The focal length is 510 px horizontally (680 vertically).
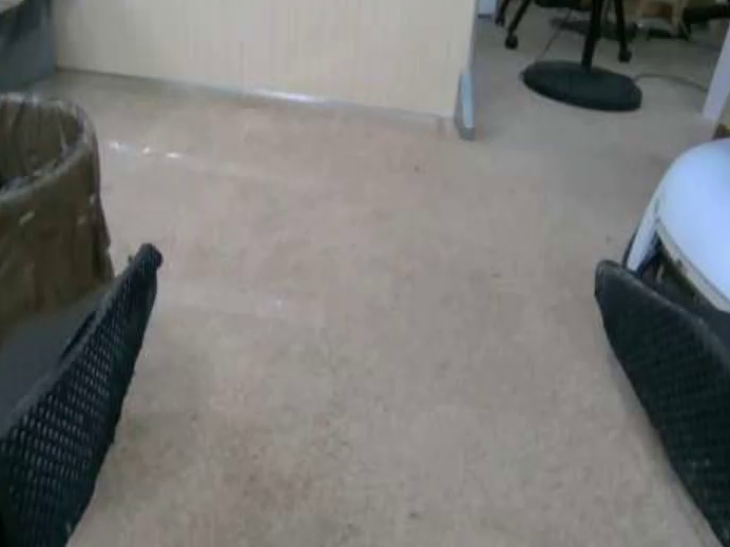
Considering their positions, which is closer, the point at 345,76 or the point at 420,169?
the point at 420,169

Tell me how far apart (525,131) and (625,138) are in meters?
0.302

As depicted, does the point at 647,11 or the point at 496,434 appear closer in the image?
the point at 496,434

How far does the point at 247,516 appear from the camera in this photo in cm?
48.4

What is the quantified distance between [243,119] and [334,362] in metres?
0.802

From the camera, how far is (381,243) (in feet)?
3.037

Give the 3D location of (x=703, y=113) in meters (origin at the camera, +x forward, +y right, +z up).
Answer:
(1.817, 1.161, 0.414)

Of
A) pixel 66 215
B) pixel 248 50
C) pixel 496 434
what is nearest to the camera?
pixel 66 215

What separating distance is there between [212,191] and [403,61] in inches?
26.47

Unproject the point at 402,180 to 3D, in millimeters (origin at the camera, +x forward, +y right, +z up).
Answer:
(1143, 81, 153)

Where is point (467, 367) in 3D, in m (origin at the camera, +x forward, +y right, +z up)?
(0.695, 0.137, -0.094)

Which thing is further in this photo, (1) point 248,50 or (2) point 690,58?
(2) point 690,58

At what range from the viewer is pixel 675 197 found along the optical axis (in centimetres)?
63.7

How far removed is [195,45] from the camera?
144.0cm

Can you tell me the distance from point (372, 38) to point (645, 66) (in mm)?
1530

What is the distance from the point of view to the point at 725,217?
56.1cm

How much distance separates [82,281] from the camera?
0.445 m

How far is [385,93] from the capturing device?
1.468m

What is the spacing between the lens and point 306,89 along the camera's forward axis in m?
1.473

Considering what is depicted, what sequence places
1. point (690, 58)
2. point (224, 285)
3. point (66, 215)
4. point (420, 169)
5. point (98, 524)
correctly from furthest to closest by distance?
1. point (690, 58)
2. point (420, 169)
3. point (224, 285)
4. point (98, 524)
5. point (66, 215)

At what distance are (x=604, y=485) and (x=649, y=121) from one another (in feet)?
4.580

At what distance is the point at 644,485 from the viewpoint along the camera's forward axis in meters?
0.571

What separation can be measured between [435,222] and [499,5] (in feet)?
8.326
